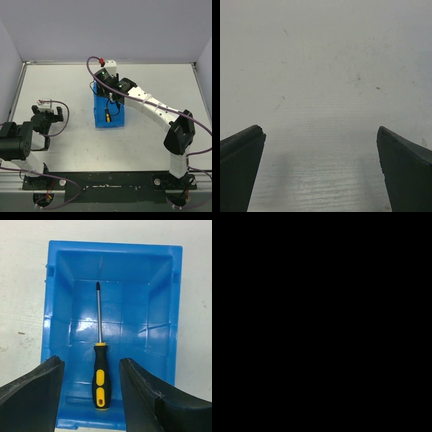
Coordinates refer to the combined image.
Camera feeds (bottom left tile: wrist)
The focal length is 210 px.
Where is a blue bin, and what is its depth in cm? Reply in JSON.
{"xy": [50, 316], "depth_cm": 23.8}
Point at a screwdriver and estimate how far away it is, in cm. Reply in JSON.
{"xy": [100, 346], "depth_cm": 33.0}
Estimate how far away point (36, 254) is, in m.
0.35
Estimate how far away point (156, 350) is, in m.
0.28
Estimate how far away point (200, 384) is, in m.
0.34
